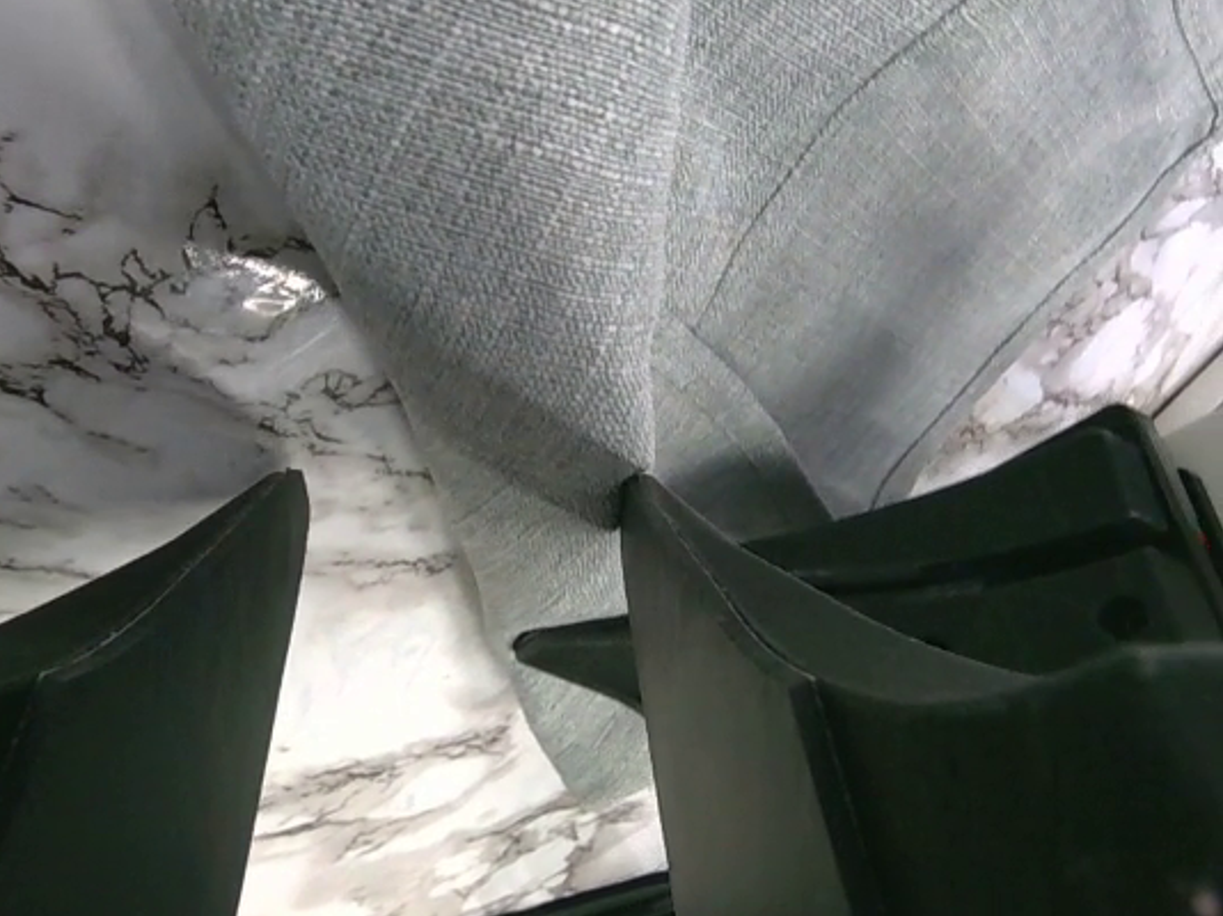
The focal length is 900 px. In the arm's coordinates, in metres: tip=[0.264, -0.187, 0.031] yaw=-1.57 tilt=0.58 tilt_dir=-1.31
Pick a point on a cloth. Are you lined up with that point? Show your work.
Cloth: at (699, 147)
Spot straight below the gripper: (436, 469)
Offset right in the picture ≈ 0.060 m
Offset up in the picture ≈ 0.039 m
Picture right, in the arm's axes = (cos(yaw), sin(yaw)) = (cos(-1.57), sin(-1.57)) = (0.001, -1.000)
Picture up, in the arm's axes = (-sin(yaw), cos(yaw)) = (1.000, 0.001)
Move = offset right × picture right + offset up × picture up = 0.060 × (0.001, -1.000) + 0.039 × (1.000, 0.001) = (0.039, -0.060) m
Goal = tip + move = (0.264, -0.187) + (0.039, -0.060) = (0.303, -0.247) m
Distance to move = √(0.039² + (-0.060)²) = 0.072 m
Lined up (within 0.02 m)? 0.072 ≥ 0.02, so no
